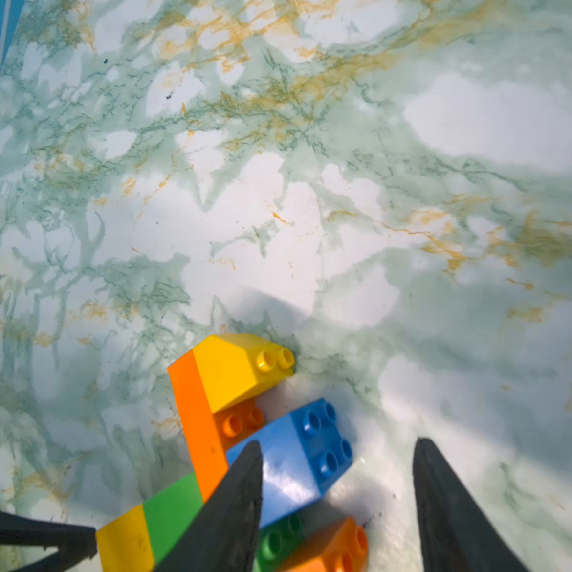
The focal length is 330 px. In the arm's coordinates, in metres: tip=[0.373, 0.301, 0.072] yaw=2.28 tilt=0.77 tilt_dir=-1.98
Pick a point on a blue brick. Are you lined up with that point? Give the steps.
Blue brick: at (305, 448)
Spot straight below the gripper: (378, 422)
Offset right in the image ≈ -0.021 m
Offset up in the image ≈ -0.007 m
Image right, in the arm's axes = (cos(yaw), sin(yaw)) = (cos(2.28), sin(2.28)) = (-0.651, 0.759)
Image up, in the arm's axes = (-sin(yaw), cos(yaw)) = (-0.759, -0.651)
Move = offset right × image right + offset up × image up = -0.021 × (-0.651, 0.759) + (-0.007) × (-0.759, -0.651) = (0.019, -0.011) m
Goal = tip + move = (0.373, 0.301) + (0.019, -0.011) = (0.392, 0.290) m
Length of the move = √(0.019² + (-0.011)²) = 0.022 m
Lined up (within 0.02 m)? 0.022 ≥ 0.02, so no
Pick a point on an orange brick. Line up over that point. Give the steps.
Orange brick: at (214, 432)
Spot straight below the gripper: (378, 422)
Offset right in the image ≈ -0.067 m
Offset up in the image ≈ -0.006 m
Image right, in the arm's axes = (cos(yaw), sin(yaw)) = (cos(2.28), sin(2.28)) = (-0.651, 0.759)
Image up, in the arm's axes = (-sin(yaw), cos(yaw)) = (-0.759, -0.651)
Move = offset right × image right + offset up × image up = -0.067 × (-0.651, 0.759) + (-0.006) × (-0.759, -0.651) = (0.048, -0.047) m
Goal = tip + move = (0.373, 0.301) + (0.048, -0.047) = (0.421, 0.254) m
Length of the move = √(0.048² + (-0.047)²) = 0.067 m
Lined up before the move (within 0.02 m)? 0.067 ≥ 0.02, so no
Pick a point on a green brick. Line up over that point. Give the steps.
Green brick: at (171, 509)
Spot straight below the gripper: (378, 422)
Offset right in the image ≈ -0.091 m
Offset up in the image ≈ -0.039 m
Image right, in the arm's axes = (cos(yaw), sin(yaw)) = (cos(2.28), sin(2.28)) = (-0.651, 0.759)
Image up, in the arm's axes = (-sin(yaw), cos(yaw)) = (-0.759, -0.651)
Move = offset right × image right + offset up × image up = -0.091 × (-0.651, 0.759) + (-0.039) × (-0.759, -0.651) = (0.089, -0.044) m
Goal = tip + move = (0.373, 0.301) + (0.089, -0.044) = (0.462, 0.257) m
Length of the move = √(0.089² + (-0.044)²) = 0.099 m
Lined up before the move (within 0.02 m)? 0.099 ≥ 0.02, so no
